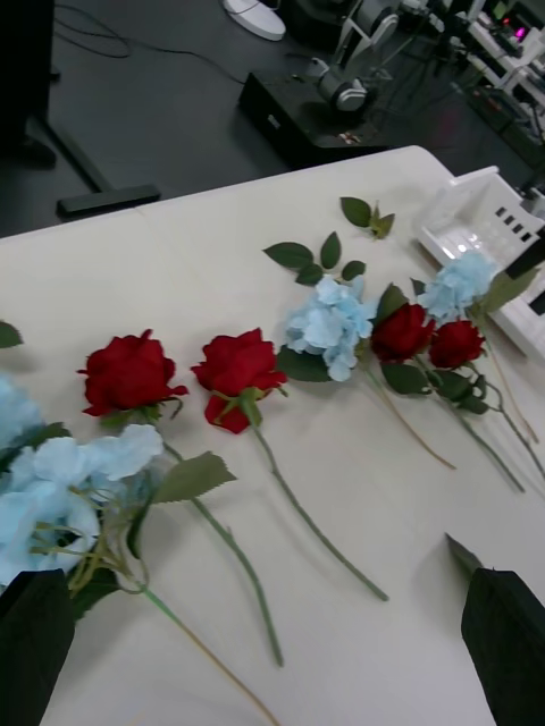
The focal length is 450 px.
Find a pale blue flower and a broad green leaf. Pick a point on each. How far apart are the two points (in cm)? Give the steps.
Pale blue flower: pixel (459, 286), depth ≈ 67.6 cm
Broad green leaf: pixel (292, 255), depth ≈ 63.5 cm
Gap across the image ≈ 25.9 cm
Depth gap = 67.6 − 63.5 = 4.1 cm
Distance = √(gap across the image² + depth gap²) = √(25.9² + 4.1²) = 26.2 cm
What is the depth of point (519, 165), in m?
4.091
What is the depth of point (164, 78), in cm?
217.8
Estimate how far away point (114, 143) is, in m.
1.765
